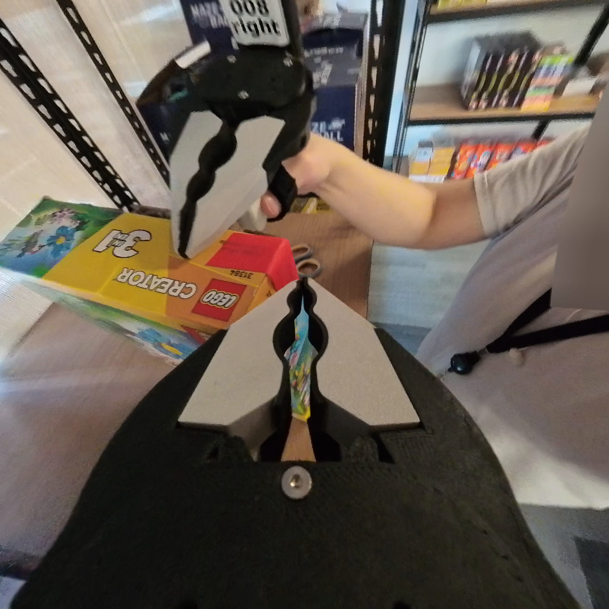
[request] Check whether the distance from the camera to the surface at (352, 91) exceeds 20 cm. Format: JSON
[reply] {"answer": true}
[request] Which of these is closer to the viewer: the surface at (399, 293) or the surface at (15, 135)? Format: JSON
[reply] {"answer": "surface at (15, 135)"}
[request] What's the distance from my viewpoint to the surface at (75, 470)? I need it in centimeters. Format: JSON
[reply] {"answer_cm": 33.0}
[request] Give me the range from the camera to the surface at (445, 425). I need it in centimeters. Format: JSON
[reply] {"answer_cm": 6.4}
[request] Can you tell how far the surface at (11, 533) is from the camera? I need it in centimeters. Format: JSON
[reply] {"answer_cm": 30.0}
